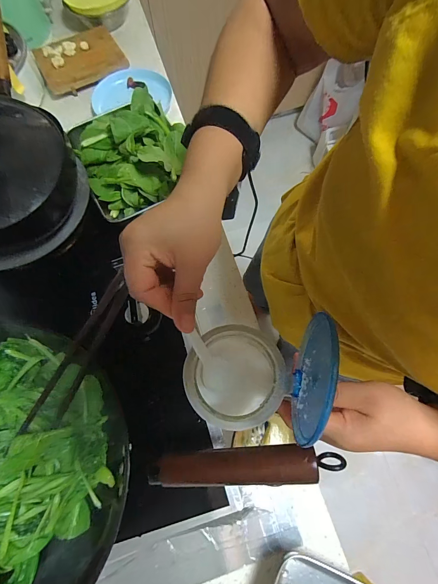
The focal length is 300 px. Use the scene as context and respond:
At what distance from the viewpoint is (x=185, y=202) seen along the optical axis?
0.764 ft

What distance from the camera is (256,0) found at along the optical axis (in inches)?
10.01

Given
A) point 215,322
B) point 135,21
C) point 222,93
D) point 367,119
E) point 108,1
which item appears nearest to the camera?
point 367,119

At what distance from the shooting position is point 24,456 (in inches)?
12.83

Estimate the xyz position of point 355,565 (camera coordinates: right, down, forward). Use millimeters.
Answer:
(480, 959, 1042)

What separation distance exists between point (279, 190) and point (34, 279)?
143.3 centimetres

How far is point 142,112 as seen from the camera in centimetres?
56.1

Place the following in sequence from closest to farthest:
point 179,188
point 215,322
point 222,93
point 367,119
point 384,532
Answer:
point 367,119, point 179,188, point 222,93, point 215,322, point 384,532

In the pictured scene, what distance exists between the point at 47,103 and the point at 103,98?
0.413 feet

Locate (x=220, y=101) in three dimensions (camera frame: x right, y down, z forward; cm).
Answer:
(0.2, -17.6, 27.4)

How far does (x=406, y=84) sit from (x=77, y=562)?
0.462 metres

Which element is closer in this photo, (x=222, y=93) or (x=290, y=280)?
(x=222, y=93)

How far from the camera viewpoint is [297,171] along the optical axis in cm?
168.4

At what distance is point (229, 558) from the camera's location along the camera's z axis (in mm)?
399

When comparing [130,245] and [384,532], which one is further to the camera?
[384,532]

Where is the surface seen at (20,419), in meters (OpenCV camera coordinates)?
(-0.245, 0.157, 0.366)

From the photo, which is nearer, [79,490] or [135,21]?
[79,490]

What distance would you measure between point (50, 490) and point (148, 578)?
0.613 feet

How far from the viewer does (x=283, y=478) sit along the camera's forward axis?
27.9cm

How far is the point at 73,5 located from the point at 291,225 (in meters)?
0.757

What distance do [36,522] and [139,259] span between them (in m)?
0.346

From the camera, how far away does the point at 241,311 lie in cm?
51.7

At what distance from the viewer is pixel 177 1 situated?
1.028 m
